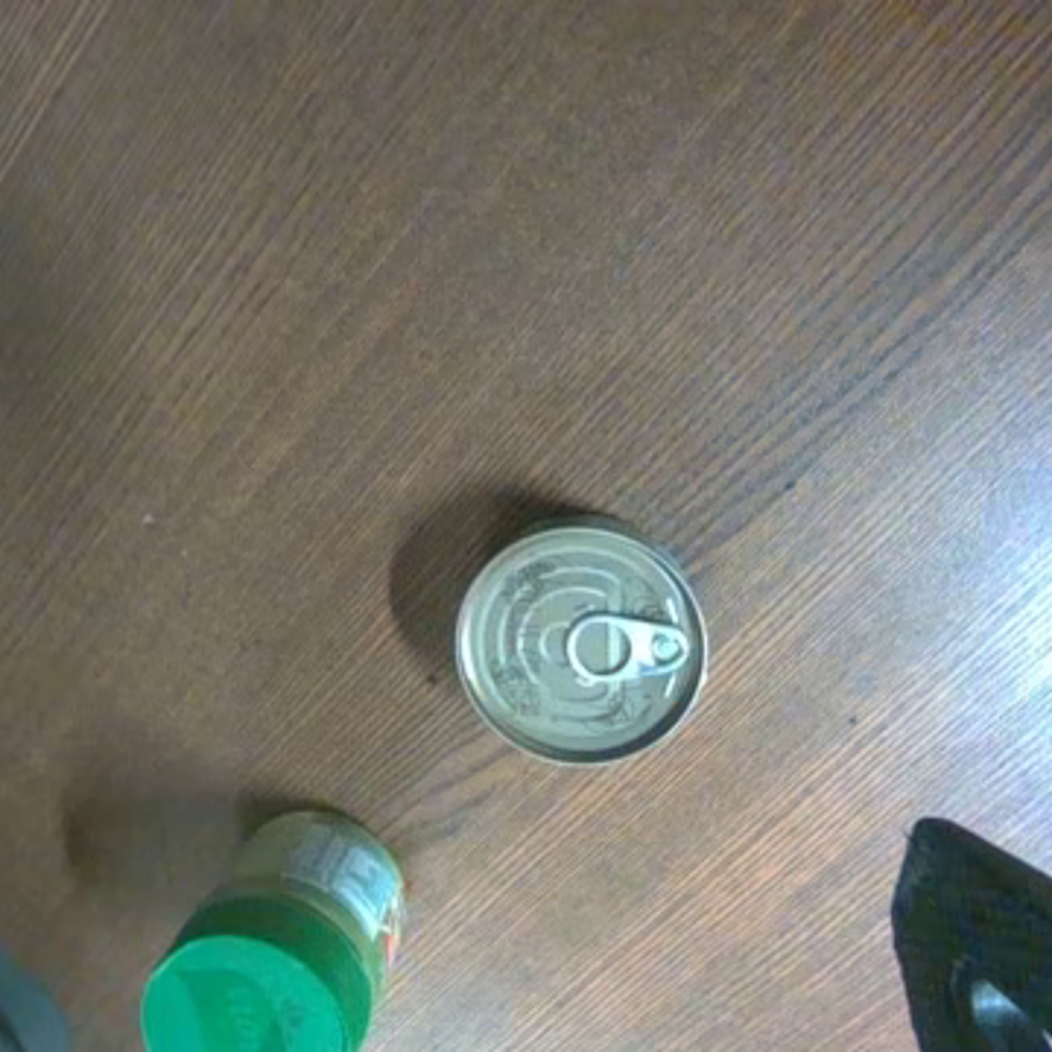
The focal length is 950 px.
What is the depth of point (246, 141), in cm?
31.7
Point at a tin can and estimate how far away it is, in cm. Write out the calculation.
Pixel: (580, 638)
Edge pixels: (475, 702), (687, 584)
Apparent size = √((687 - 475)² + (702 - 584)²) = 243 px
Physical size ≈ 7.5 cm
Distance from the camera = focal length × physical size / apparent size = 950 × 7.5 / 243 = 29.3 cm
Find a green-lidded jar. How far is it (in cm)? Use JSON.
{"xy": [267, 980], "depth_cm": 27.4}
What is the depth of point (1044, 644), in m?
0.294
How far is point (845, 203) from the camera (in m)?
0.284
